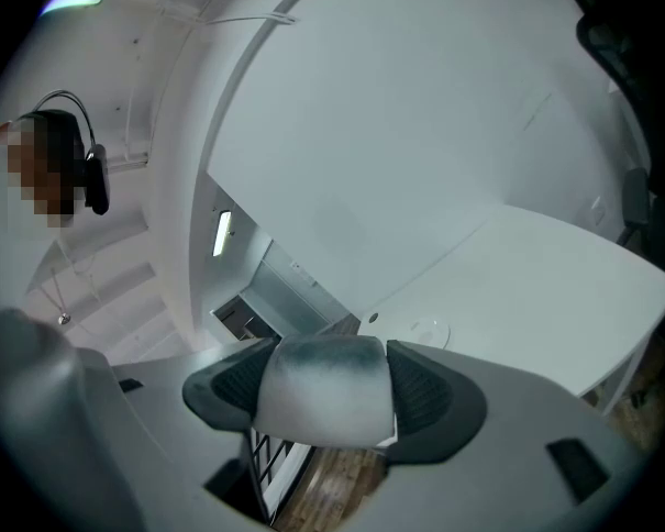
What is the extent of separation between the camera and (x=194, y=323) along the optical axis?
2657 millimetres

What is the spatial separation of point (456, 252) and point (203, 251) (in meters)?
2.19

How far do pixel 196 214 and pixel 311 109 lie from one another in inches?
49.56

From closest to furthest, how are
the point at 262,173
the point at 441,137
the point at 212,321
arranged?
the point at 441,137
the point at 262,173
the point at 212,321

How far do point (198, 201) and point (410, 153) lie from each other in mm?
1488

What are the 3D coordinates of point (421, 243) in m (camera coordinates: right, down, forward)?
(0.374, -0.093, 0.645)

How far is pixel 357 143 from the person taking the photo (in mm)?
560

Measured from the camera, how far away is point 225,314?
4097mm

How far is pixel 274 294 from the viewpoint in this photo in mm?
4567

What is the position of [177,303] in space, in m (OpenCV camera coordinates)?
(-3.097, 0.789, 2.559)

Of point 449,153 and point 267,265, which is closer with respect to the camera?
point 449,153

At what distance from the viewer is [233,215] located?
307.9 centimetres

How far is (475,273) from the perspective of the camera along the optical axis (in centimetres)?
41.0

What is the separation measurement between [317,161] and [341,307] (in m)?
3.60

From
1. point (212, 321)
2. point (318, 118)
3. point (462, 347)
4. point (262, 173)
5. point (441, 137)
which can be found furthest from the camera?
point (212, 321)

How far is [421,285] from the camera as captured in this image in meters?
0.63

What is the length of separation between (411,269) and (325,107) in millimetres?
800

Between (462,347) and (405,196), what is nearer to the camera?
(462,347)

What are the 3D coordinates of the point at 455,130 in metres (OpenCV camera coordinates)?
(0.445, -0.483, 0.408)

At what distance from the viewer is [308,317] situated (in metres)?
4.50

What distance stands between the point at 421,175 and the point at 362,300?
65.8 centimetres

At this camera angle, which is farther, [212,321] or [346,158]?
[212,321]

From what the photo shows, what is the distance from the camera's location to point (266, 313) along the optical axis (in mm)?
4671
